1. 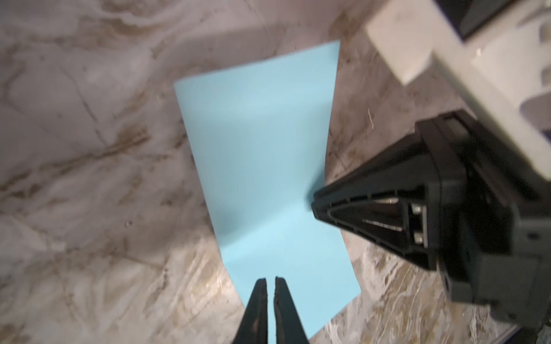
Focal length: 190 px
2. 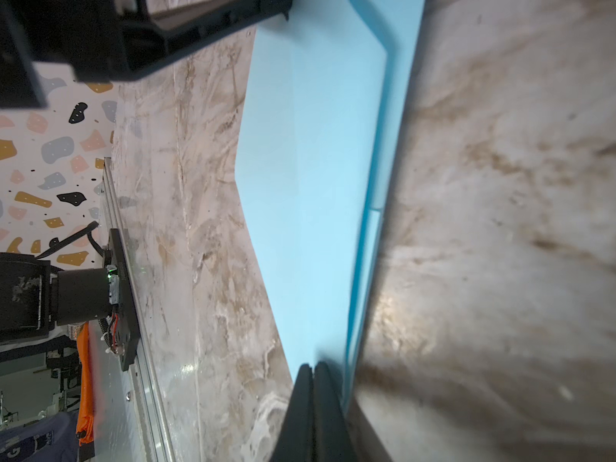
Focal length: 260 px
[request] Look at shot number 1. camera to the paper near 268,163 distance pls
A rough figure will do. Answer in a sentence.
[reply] The camera sees the paper near 268,163 at a depth of 15 centimeters.
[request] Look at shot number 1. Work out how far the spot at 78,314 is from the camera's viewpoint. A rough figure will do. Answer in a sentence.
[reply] The depth of the spot at 78,314 is 12 centimeters.
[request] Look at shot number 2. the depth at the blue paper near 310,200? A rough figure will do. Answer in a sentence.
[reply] The depth of the blue paper near 310,200 is 10 centimeters.
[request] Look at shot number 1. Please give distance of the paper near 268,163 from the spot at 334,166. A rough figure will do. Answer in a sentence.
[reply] The distance of the paper near 268,163 from the spot at 334,166 is about 6 centimeters.
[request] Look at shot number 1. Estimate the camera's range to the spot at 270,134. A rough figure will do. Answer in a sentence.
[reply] Looking through the camera, the spot at 270,134 is about 15 centimeters away.
